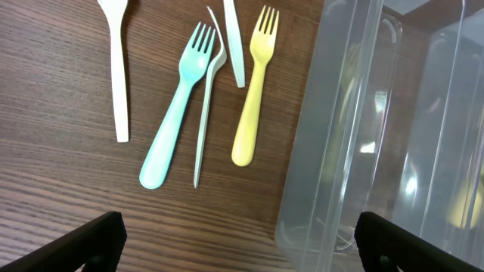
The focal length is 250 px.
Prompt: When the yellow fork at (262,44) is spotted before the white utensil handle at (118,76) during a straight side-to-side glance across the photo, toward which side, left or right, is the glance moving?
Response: left

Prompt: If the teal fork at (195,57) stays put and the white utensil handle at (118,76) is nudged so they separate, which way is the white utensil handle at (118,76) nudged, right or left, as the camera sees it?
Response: left

